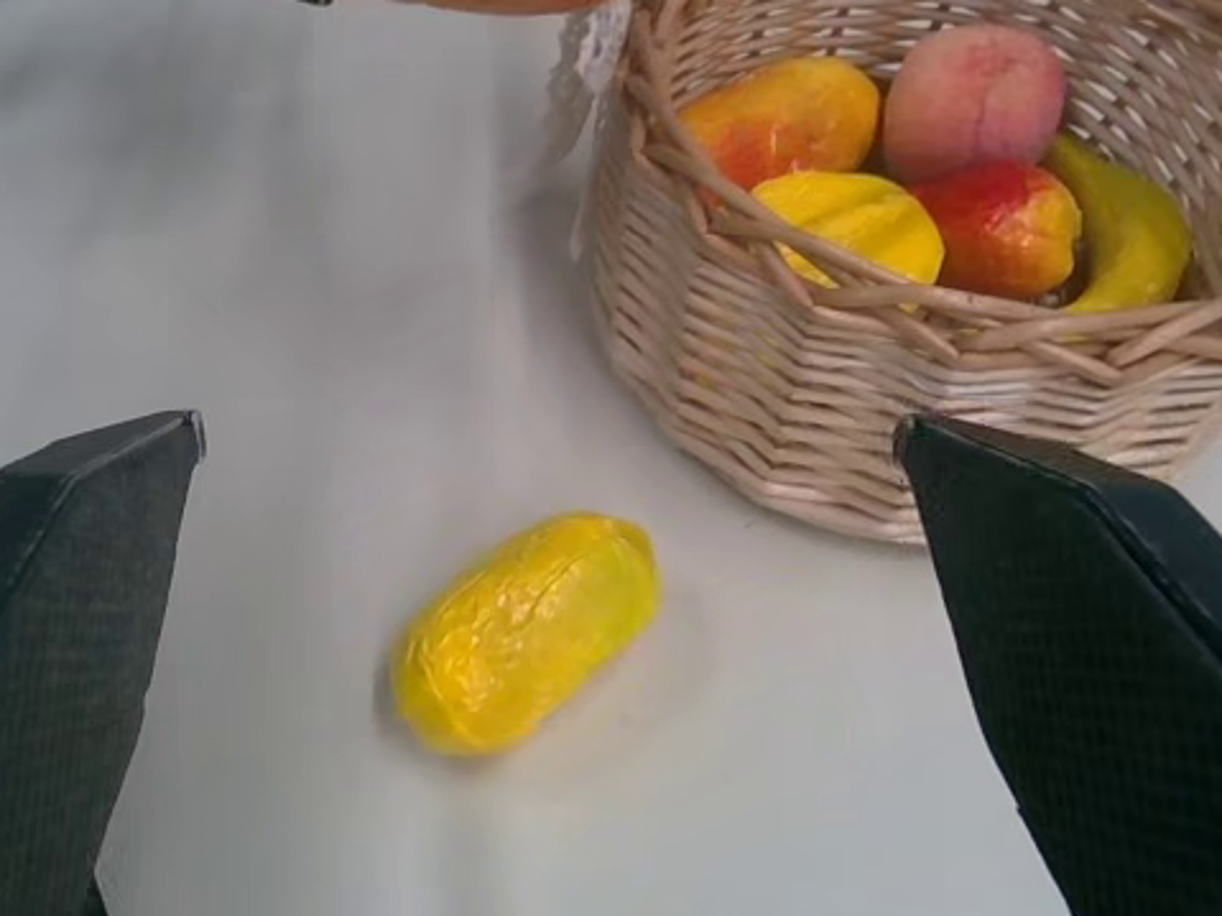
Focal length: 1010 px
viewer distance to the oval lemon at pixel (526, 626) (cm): 24
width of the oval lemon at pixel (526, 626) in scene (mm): 39
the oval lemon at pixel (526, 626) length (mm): 75
